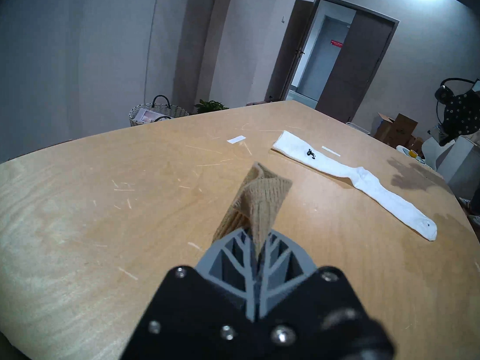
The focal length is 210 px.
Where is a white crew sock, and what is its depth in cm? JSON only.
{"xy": [374, 188], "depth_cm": 36.1}
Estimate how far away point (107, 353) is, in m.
0.09
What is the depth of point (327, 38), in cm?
477.5
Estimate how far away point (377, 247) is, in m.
0.24
